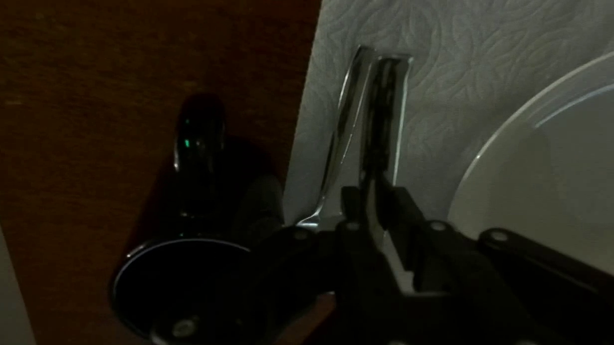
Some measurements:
- sensor-to-surface at (2, 60) distance (cm): 19.1
- the surface at (351, 159) depth estimate (cm): 24.1
- the similar silvery utensil located at (340, 135) camera distance (cm): 23.1
- deeper object, the surface at (304, 85) vs the surface at (329, 212): surface at (329, 212)
- distance the similar silvery utensil located at (340, 135) to the surface at (2, 60) (cm): 18.9
